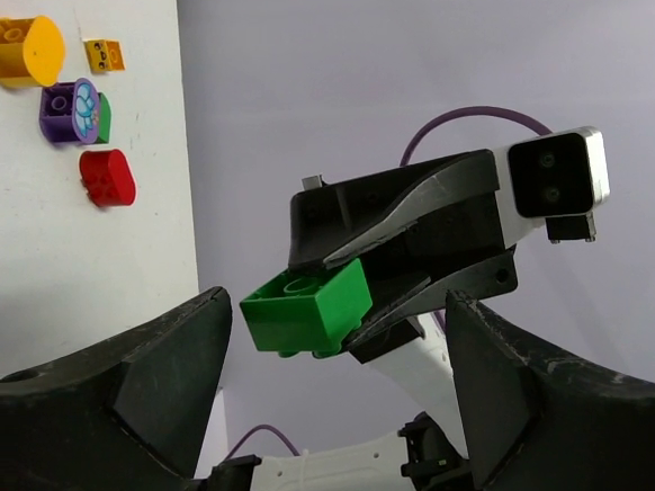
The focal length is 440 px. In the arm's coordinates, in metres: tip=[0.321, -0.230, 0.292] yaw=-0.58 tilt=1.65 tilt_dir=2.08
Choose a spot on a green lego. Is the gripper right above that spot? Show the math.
Green lego: pixel (296, 314)
Going straight down, the gripper lands at: (335, 298)
Gap right in the picture ≈ 0.005 m (measured parallel to the ground, though from here the point appears left of the landing spot)
Gap up in the picture ≈ -0.010 m
Picture right, in the arm's axes = (cos(yaw), sin(yaw)) = (cos(-0.58), sin(-0.58)) = (0.836, -0.548)
Picture up, in the arm's axes = (-sin(yaw), cos(yaw)) = (0.548, 0.836)
Move = gap right * picture right + gap up * picture up = 0.005 * (0.836, -0.548) + (-0.010) * (0.548, 0.836) = (-0.001, -0.011) m
Goal = tip + move = (0.321, -0.230) + (-0.001, -0.011) = (0.320, -0.241) m
Distance to move = sqrt((-0.001)^2 + (-0.011)^2) = 0.011 m
Lined up (within 0.02 m)? 0.011 < 0.02, so yes
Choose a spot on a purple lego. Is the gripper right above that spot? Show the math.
Purple lego: pixel (69, 104)
Going straight down, the gripper lands at: (335, 298)
Gap right in the picture ≈ -0.220 m
Gap up in the picture ≈ 0.216 m
Picture right, in the arm's axes = (cos(yaw), sin(yaw)) = (cos(-0.58), sin(-0.58)) = (0.836, -0.548)
Picture up, in the arm's axes = (-sin(yaw), cos(yaw)) = (0.548, 0.836)
Move = gap right * picture right + gap up * picture up = -0.220 * (0.836, -0.548) + 0.216 * (0.548, 0.836) = (-0.066, 0.301) m
Goal = tip + move = (0.321, -0.230) + (-0.066, 0.301) = (0.255, 0.071) m
Distance to move = sqrt((-0.066)^2 + 0.301^2) = 0.308 m
Lined up (within 0.02 m)? 0.308 >= 0.02, so no
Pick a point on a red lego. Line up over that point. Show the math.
Red lego: pixel (108, 181)
Going straight down, the gripper lands at: (335, 298)
Gap right in the picture ≈ -0.167 m
Gap up in the picture ≈ 0.281 m
Picture right, in the arm's axes = (cos(yaw), sin(yaw)) = (cos(-0.58), sin(-0.58)) = (0.836, -0.548)
Picture up, in the arm's axes = (-sin(yaw), cos(yaw)) = (0.548, 0.836)
Move = gap right * picture right + gap up * picture up = -0.167 * (0.836, -0.548) + 0.281 * (0.548, 0.836) = (0.014, 0.326) m
Goal = tip + move = (0.321, -0.230) + (0.014, 0.326) = (0.335, 0.096) m
Distance to move = sqrt(0.014^2 + 0.326^2) = 0.326 m
Lined up before moving (within 0.02 m)? 0.326 >= 0.02, so no
